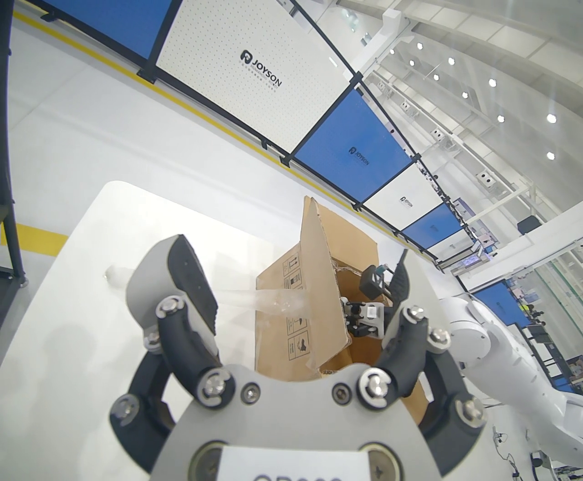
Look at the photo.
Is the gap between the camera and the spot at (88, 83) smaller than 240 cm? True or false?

True

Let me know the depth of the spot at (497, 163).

It's roughly 525 cm from the lens.

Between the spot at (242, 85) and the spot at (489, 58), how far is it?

577 cm or so.

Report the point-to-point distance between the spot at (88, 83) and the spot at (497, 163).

The distance is about 760 cm.

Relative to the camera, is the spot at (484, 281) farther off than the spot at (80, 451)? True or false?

True

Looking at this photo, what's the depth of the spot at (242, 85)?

Around 188 cm.

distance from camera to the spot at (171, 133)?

Close to 152 cm.

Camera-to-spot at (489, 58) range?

Maybe 418 cm.

